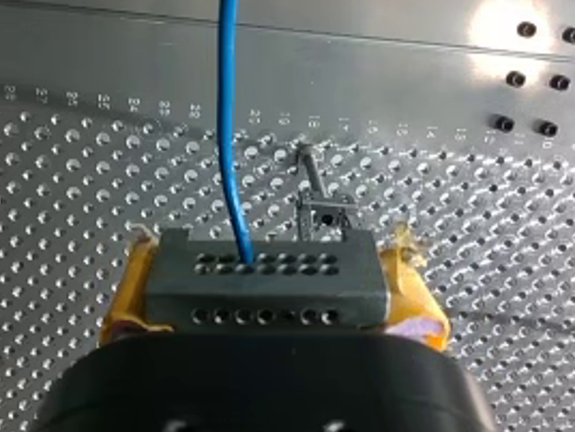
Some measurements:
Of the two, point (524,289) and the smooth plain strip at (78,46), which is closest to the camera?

smooth plain strip at (78,46)

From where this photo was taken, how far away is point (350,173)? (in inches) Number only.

17.7

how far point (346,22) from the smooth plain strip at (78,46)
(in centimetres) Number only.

17.1

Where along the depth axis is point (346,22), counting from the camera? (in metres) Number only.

0.412

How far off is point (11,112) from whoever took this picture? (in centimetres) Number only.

41.7

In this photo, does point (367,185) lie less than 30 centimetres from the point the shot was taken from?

nope

